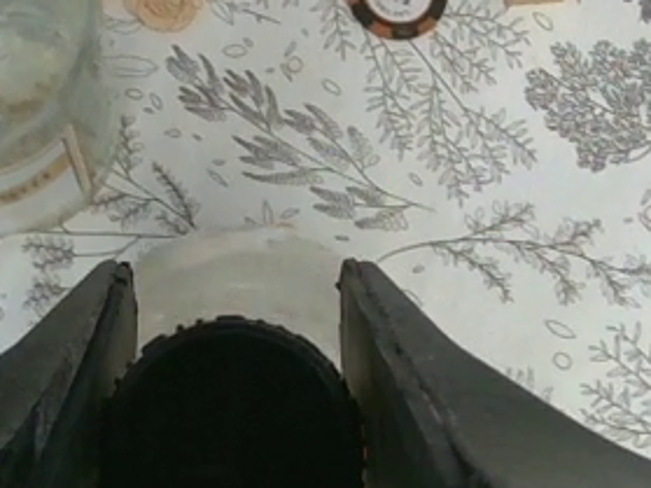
### The surface at column 17, row 180 vs the surface at column 593, row 281: is the first one nearer the camera? Answer yes or no.
Yes.

### Where along the depth axis is the surface at column 141, row 197, counting from the camera? In millimeters, please. No need to be exact.
About 369 mm.

### So how far away from us is the surface at column 351, row 71 in this picture? In millimeters, please. No need to be exact.
About 387 mm.

### Am I right that the surface at column 178, row 370 is closer to the camera than the surface at column 402, row 244, or not? Answer yes or no.
Yes.

### Estimate the camera's range to the surface at column 481, row 138. In millimeters, please. No need to be exact.
About 389 mm.

### How far is the surface at column 351, row 71 located from the surface at column 593, row 281? In millimeters, please. No need to be exact.
About 120 mm.

